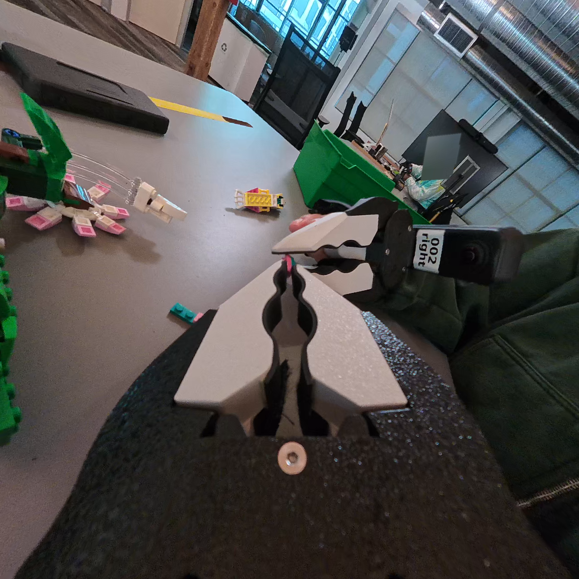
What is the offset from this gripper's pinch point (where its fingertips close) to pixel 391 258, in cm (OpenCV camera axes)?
(9.6, -1.4, 7.6)

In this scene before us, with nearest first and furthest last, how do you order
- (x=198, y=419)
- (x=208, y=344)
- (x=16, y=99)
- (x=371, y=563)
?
(x=371, y=563), (x=198, y=419), (x=208, y=344), (x=16, y=99)

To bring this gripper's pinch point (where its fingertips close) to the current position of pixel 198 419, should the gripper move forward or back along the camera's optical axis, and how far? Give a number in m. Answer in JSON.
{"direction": "back", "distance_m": 0.092}

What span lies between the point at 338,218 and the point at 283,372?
0.12 metres

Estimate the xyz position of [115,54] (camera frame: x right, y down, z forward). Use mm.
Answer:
(-284, -383, 397)

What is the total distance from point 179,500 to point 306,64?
7.623 ft

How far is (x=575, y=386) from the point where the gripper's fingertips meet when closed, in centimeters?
30.5

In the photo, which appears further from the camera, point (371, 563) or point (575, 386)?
point (575, 386)

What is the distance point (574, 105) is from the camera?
3.49m

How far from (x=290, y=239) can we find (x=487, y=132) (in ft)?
23.01

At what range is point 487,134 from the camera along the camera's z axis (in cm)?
495.9

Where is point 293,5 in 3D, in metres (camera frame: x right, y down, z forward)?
(0.070, -4.859, 4.162)

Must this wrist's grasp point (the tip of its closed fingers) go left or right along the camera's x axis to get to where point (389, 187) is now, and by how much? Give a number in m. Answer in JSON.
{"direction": "right", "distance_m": 0.264}

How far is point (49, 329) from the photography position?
121 mm

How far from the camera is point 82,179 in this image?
194mm

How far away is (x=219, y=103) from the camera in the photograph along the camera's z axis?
567mm

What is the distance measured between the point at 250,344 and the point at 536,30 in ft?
18.77

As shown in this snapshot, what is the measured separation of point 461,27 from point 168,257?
659.8 cm

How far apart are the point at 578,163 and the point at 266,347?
275.08 inches

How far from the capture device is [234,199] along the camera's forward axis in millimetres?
316

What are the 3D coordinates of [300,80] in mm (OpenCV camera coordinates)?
(83, -1538, 1786)

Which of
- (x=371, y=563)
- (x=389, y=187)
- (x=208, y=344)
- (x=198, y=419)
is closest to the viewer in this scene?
(x=371, y=563)

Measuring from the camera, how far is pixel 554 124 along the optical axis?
407.9 cm

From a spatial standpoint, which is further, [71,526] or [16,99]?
[16,99]

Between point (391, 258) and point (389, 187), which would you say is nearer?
point (391, 258)

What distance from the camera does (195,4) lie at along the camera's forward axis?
379.5 centimetres

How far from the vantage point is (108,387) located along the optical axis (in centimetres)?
12.0
